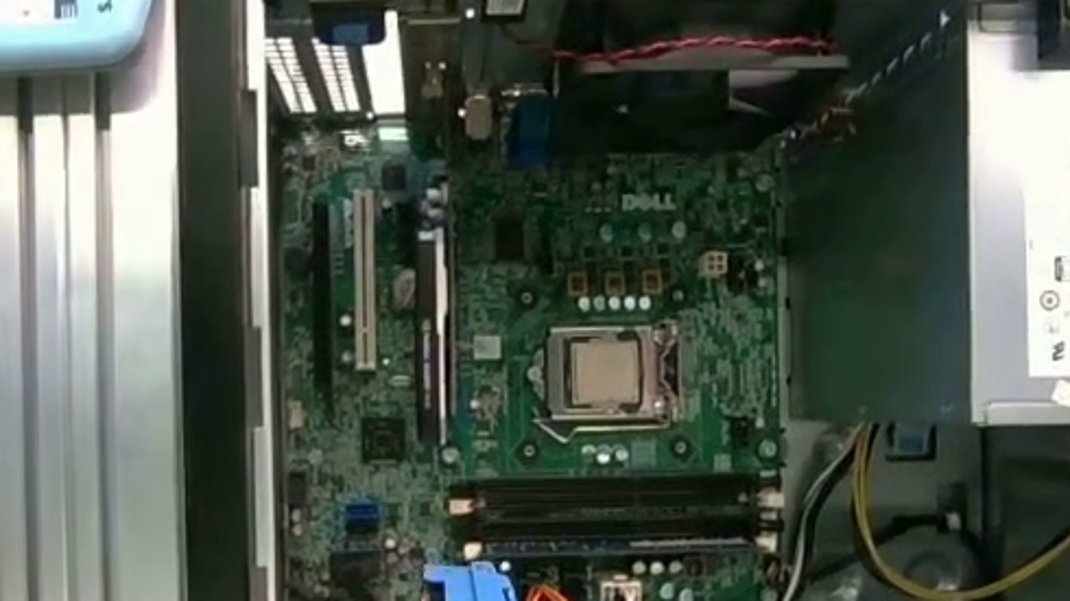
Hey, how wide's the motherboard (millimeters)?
244 mm

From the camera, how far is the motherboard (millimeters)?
420 mm

